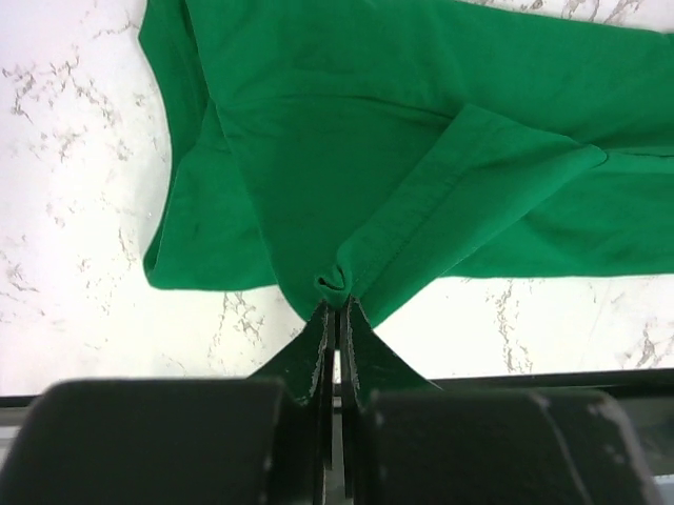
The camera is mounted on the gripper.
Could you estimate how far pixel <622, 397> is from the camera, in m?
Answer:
0.409 m
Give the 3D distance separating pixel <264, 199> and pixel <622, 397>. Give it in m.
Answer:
0.405 m
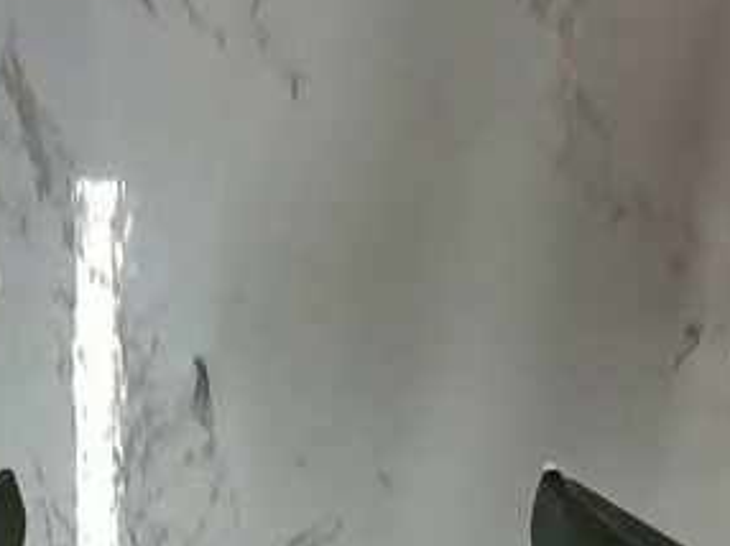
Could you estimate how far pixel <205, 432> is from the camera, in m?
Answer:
0.198 m
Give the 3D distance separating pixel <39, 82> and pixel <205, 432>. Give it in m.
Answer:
0.075 m
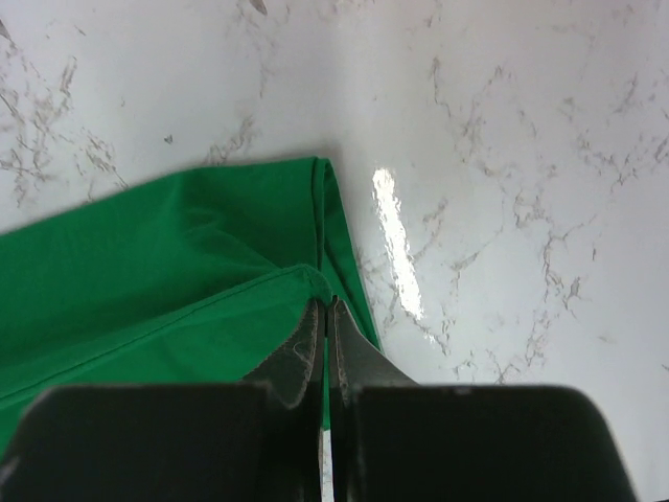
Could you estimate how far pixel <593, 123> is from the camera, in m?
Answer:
0.207 m
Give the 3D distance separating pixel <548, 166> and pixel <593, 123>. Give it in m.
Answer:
0.029 m
